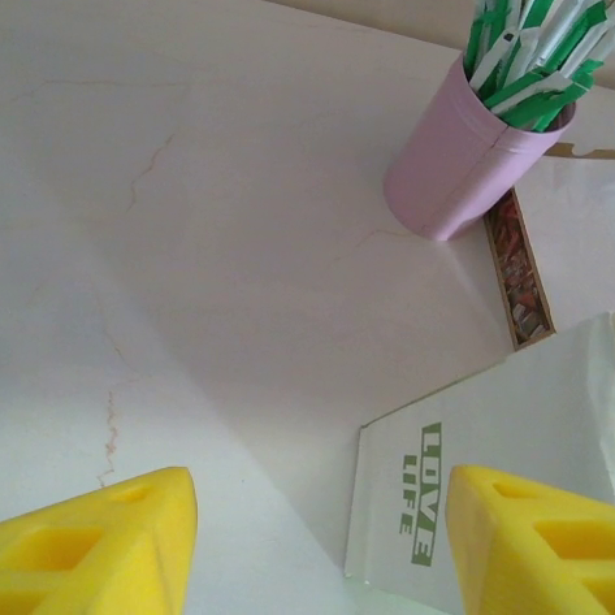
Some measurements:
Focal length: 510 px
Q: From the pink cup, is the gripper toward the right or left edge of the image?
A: Left
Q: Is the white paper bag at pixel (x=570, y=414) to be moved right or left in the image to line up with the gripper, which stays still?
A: Left
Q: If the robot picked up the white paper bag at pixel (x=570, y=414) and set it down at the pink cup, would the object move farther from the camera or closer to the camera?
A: Farther
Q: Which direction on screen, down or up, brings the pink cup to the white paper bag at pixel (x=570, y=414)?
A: Down
